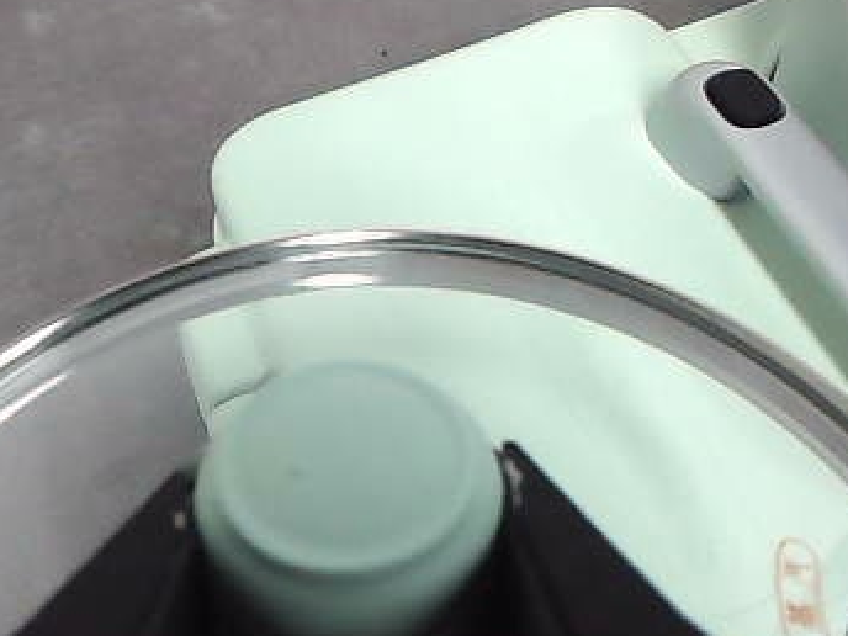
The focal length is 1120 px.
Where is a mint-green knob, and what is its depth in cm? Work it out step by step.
Location: (351, 484)
Endpoints: (254, 613), (439, 392)
Apparent size = sqrt((439 - 254)**2 + (613 - 392)**2) = 288 px
Actual size ~ 2.8 cm
Distance from the camera = focal length * actual size / apparent size = 1120 * 2.8 / 288 = 10.9 cm
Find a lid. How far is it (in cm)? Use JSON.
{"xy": [762, 501], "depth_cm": 15.3}
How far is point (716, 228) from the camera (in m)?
0.327
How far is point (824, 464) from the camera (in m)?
0.152
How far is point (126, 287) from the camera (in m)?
0.167
